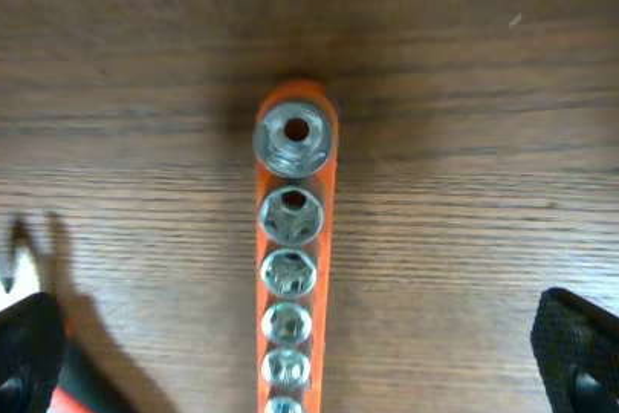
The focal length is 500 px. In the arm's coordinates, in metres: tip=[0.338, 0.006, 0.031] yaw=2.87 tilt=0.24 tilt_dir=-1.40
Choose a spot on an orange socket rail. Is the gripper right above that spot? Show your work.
Orange socket rail: at (295, 92)
Going straight down, the gripper lands at: (308, 269)
Error right in the image ≈ -0.004 m
Error up in the image ≈ 0.040 m
Image right, in the arm's axes = (cos(yaw), sin(yaw)) = (cos(2.87), sin(2.87)) = (-0.963, 0.268)
Image up, in the arm's axes = (-sin(yaw), cos(yaw)) = (-0.268, -0.963)
Move = error right × image right + error up × image up = -0.004 × (-0.963, 0.268) + 0.040 × (-0.268, -0.963) = (-0.007, -0.040) m
Target = tip + move = (0.338, 0.006) + (-0.007, -0.040) = (0.331, -0.034) m
Length of the move = √((-0.007)² + (-0.040)²) = 0.041 m
Lined up (within 0.02 m)? 0.041 ≥ 0.02, so no
